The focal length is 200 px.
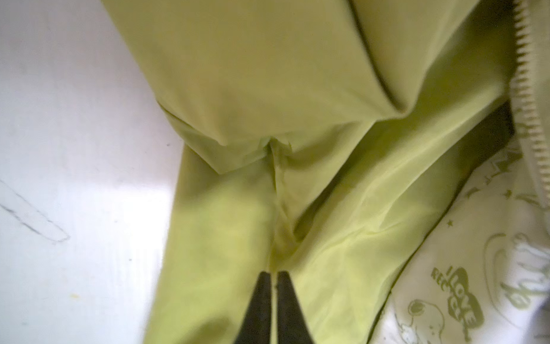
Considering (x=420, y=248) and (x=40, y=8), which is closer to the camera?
(x=40, y=8)

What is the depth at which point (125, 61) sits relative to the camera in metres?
0.121

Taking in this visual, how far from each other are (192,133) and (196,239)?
72mm

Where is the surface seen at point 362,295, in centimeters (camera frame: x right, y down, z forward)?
(7.6, 10.0, 17.3)

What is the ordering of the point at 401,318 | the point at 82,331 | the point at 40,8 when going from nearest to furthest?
the point at 40,8 → the point at 82,331 → the point at 401,318

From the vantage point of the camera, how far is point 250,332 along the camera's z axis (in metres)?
0.061

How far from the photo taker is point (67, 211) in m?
0.130

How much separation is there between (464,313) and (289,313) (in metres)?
0.153

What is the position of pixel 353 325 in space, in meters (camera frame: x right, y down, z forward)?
(0.071, 0.130, 0.180)

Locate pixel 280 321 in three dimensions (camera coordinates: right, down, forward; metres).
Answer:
(0.002, 0.046, 0.066)

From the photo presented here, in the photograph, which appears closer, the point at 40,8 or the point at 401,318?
the point at 40,8

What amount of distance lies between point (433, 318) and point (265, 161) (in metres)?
0.173

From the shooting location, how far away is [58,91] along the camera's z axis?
117mm

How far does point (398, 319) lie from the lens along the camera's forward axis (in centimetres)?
17.4

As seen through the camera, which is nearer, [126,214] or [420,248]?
[126,214]

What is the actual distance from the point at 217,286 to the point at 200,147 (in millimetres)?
99

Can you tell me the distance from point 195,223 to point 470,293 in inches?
7.72

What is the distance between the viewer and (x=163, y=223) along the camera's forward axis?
143 millimetres

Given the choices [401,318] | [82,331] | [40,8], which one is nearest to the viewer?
[40,8]

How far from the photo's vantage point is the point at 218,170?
13.2cm

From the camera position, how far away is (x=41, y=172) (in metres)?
0.124

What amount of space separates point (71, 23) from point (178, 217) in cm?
12.3

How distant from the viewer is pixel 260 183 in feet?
0.471
